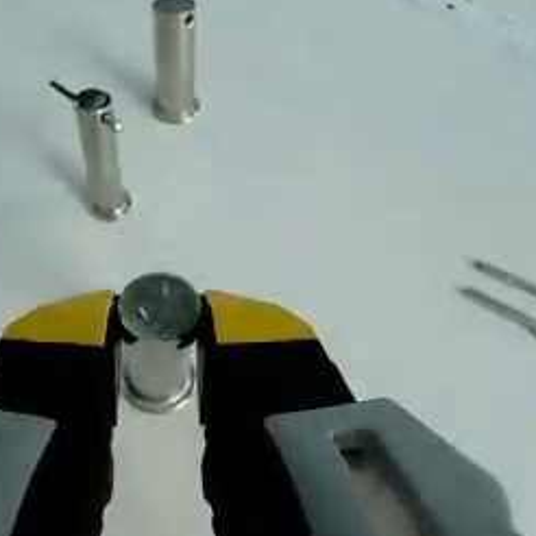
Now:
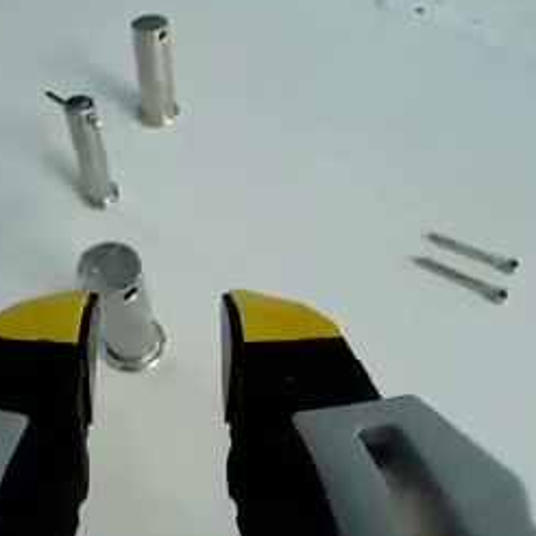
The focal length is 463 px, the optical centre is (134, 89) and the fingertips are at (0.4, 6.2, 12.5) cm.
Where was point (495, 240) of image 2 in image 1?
[535, 267]
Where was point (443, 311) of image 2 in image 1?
[485, 345]
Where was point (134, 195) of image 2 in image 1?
[146, 200]
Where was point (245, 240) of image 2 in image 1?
[270, 252]
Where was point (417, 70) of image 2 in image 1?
[450, 73]
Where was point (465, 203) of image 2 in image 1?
[496, 222]
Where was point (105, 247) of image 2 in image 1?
[152, 280]
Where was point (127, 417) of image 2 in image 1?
[147, 460]
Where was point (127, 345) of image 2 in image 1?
[152, 383]
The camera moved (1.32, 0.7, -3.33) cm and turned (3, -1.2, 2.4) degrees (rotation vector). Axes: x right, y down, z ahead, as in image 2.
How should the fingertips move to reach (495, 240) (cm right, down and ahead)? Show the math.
Match in image 1: (535, 267)
Lens distortion: too large to triangulate
Depth by eye ≈ 17.0 cm
Right of the camera ≈ 18.1 cm
Down from the camera ≈ 7.6 cm
From the fingertips = (right, down, depth) - fingertips = (18.1, 7.6, 17.0) - (0.4, 6.2, 12.5) = (17.7, 1.4, 4.5) cm
Between the fingers? no
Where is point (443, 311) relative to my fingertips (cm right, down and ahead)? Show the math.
Match in image 1: (485, 345)
Lens distortion: too large to triangulate
Depth by eye ≈ 15.1 cm
Right of the camera ≈ 13.4 cm
Down from the camera ≈ 9.7 cm
From the fingertips = (right, down, depth) - fingertips = (13.4, 9.7, 15.1) - (0.4, 6.2, 12.5) = (13.0, 3.5, 2.6) cm
Between the fingers? no
